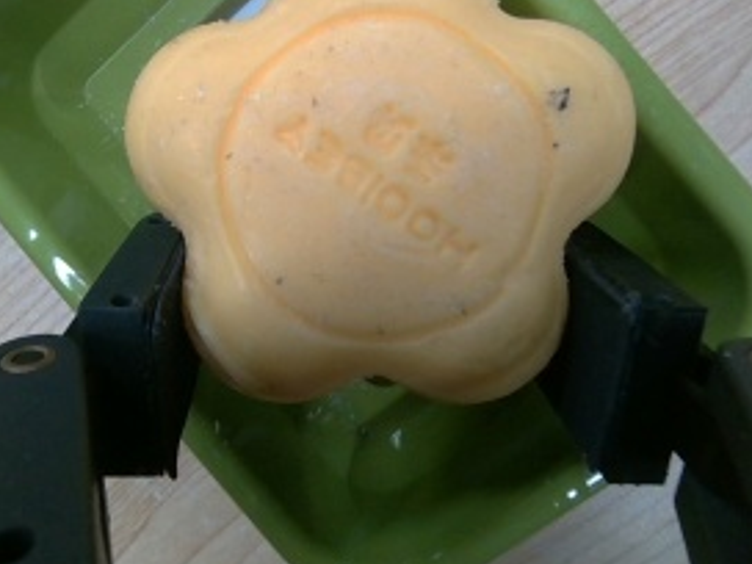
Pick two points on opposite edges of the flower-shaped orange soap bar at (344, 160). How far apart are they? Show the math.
Real span ≈ 5.5 cm
Edges: (184, 36), (560, 327)
Span in pixels = √((560 − 184)² + (327 − 36)²) = 475 px
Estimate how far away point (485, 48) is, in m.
0.06
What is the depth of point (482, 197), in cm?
6.0
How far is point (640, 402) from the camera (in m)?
0.07
